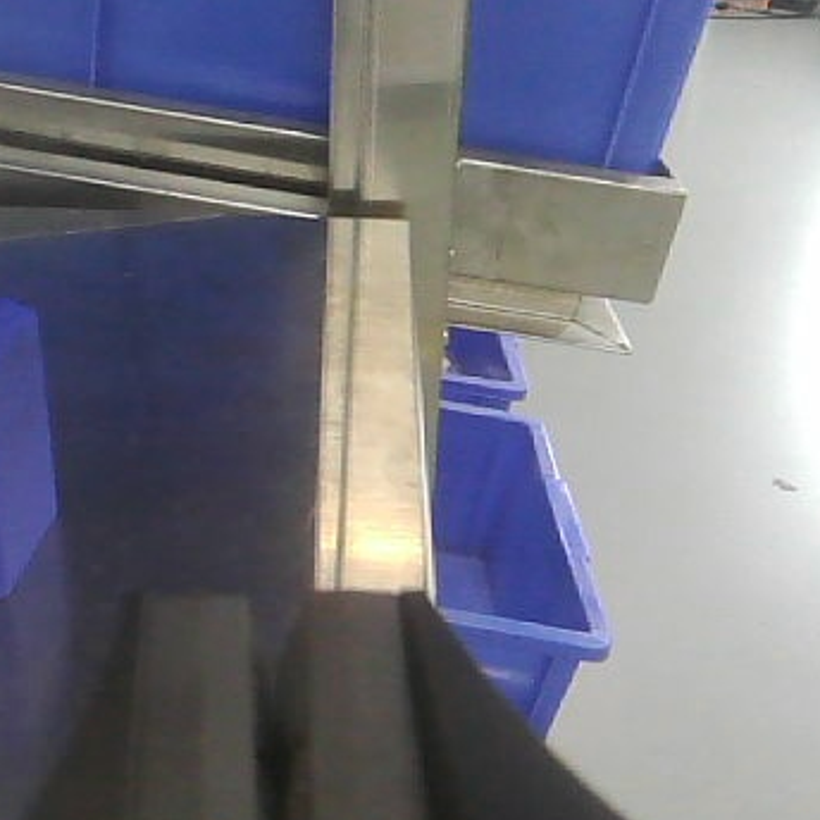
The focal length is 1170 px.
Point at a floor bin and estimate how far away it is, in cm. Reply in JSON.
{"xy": [516, 537], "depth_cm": 125.9}
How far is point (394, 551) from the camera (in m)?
0.346
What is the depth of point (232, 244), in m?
0.561
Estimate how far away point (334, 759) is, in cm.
9.1
